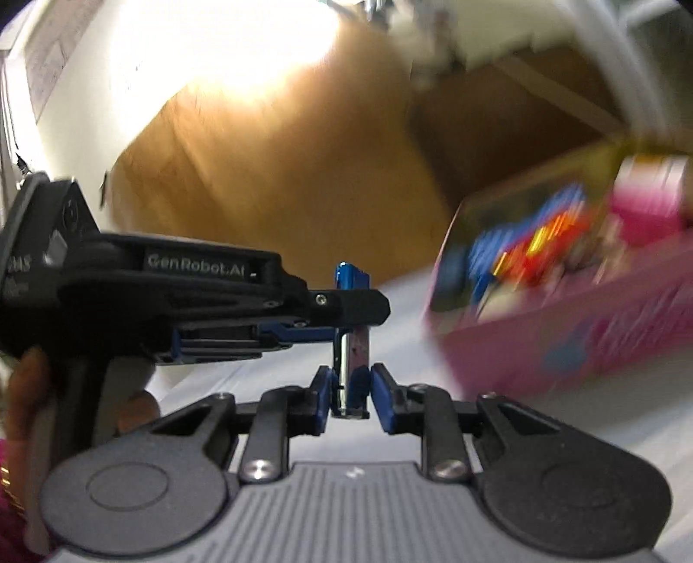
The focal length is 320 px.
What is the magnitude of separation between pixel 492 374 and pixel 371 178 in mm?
411

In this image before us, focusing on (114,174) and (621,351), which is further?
(114,174)

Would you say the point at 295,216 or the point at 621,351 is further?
the point at 295,216

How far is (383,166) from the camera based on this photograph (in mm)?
495

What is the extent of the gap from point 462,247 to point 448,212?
15.7 centimetres

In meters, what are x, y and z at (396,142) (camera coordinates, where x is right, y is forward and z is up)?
(0.067, 0.472, 0.251)

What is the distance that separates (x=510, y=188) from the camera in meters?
0.384

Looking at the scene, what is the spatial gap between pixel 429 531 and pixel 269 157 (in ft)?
1.885

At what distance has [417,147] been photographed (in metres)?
0.466

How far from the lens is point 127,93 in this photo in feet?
1.729

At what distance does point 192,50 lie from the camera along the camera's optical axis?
45.4 cm

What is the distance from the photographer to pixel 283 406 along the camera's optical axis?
8.4 cm

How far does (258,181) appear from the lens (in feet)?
1.758

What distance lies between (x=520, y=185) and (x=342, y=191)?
0.936ft

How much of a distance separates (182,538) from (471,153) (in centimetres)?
52.1

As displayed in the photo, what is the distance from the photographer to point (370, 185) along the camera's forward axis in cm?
51.3

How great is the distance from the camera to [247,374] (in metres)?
0.527

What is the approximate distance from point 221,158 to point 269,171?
0.361 feet

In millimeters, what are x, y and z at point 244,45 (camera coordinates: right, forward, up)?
(-202, 435, 468)

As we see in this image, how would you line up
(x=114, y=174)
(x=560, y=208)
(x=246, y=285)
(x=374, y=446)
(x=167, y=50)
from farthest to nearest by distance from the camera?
(x=114, y=174) → (x=167, y=50) → (x=560, y=208) → (x=374, y=446) → (x=246, y=285)

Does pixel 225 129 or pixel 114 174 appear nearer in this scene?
pixel 225 129

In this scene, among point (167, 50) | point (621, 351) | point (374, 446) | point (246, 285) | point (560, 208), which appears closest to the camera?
point (246, 285)

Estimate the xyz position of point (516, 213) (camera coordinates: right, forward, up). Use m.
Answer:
(0.221, 0.392, 0.117)
